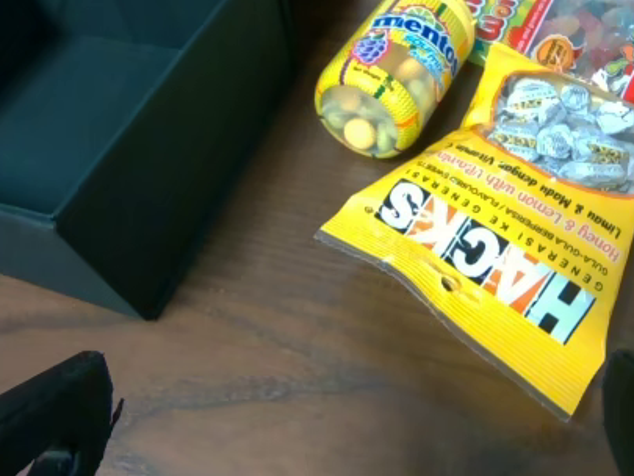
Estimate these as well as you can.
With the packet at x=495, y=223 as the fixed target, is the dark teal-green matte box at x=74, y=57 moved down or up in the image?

Down.

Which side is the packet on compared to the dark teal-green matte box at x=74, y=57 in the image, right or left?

Right.

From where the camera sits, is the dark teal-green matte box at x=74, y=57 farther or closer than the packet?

Farther.

